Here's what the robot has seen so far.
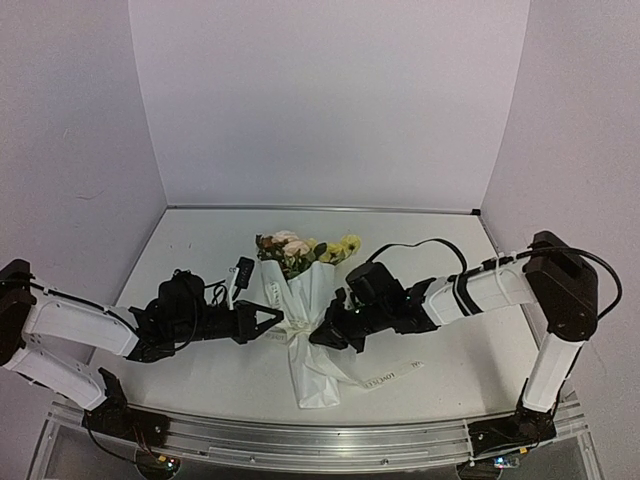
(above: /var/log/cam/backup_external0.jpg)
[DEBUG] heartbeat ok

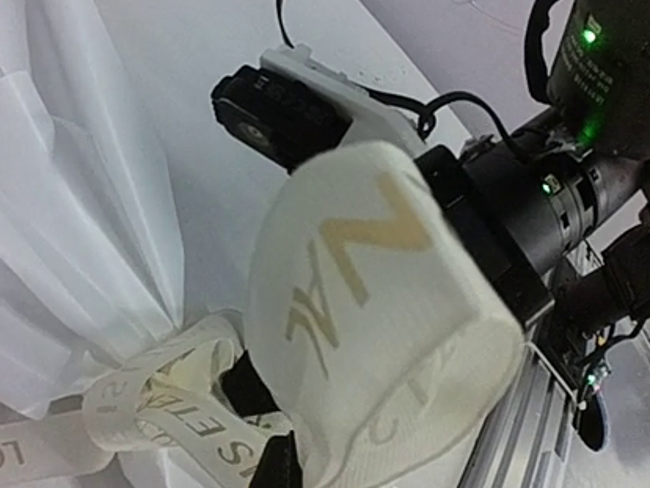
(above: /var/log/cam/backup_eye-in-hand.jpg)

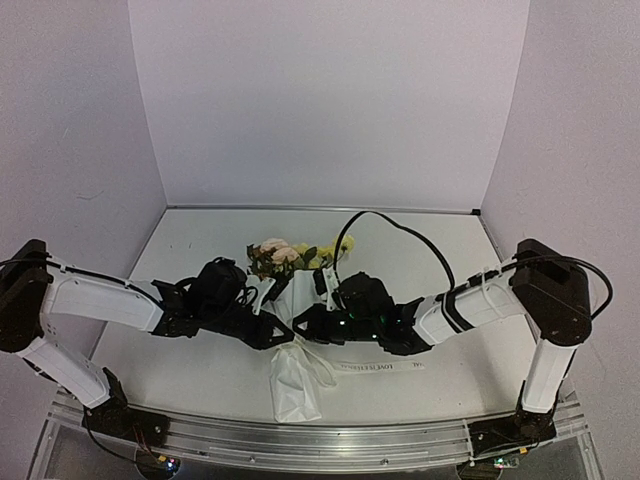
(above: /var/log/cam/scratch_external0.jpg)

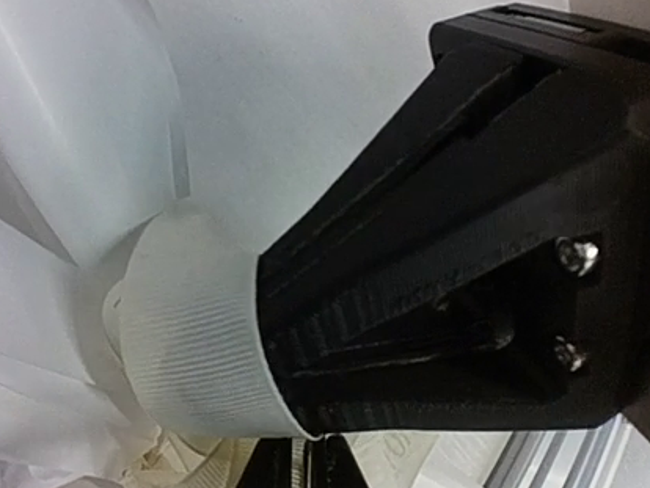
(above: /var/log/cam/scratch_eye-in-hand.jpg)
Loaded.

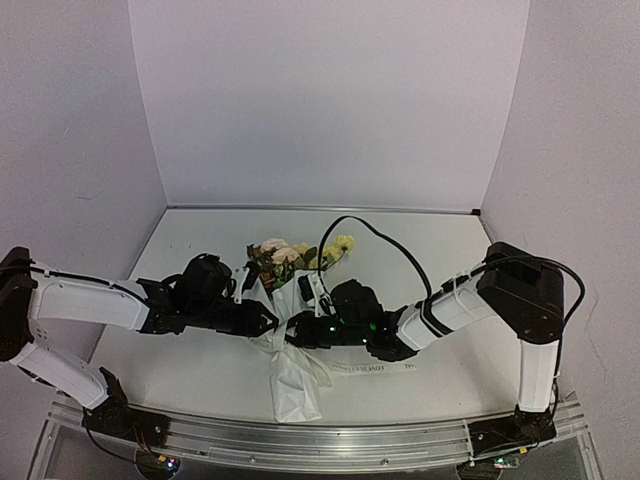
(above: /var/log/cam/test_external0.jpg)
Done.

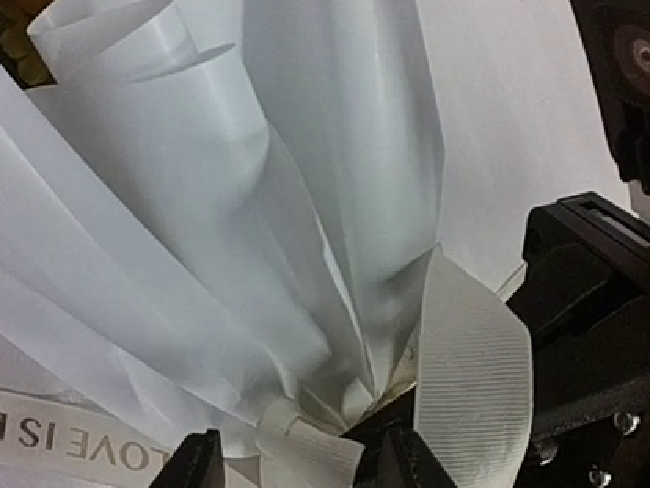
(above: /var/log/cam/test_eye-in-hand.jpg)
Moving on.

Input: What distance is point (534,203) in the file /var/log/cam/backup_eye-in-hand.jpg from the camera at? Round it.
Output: 7 inches
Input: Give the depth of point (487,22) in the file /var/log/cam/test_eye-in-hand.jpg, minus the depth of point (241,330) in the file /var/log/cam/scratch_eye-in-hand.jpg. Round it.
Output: 9 inches
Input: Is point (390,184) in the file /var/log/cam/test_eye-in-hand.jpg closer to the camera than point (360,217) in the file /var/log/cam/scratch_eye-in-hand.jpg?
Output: nope
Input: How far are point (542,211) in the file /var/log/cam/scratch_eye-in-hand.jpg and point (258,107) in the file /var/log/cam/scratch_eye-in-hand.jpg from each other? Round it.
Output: 7 inches
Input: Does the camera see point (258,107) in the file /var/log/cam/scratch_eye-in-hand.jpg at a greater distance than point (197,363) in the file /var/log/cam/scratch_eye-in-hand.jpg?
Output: yep
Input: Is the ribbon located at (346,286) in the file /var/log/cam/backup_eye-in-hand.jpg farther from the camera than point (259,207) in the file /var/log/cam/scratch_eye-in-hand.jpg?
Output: nope
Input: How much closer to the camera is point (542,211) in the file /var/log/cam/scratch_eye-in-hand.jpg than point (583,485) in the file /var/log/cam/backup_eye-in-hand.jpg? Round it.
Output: 14 inches
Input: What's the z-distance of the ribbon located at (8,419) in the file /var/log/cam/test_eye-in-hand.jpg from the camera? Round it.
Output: 6 inches
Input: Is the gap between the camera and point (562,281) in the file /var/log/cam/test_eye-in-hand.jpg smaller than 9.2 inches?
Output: yep
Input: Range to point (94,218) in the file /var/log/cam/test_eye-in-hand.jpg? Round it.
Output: 4 inches
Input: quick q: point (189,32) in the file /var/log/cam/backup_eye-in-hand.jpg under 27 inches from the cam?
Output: yep
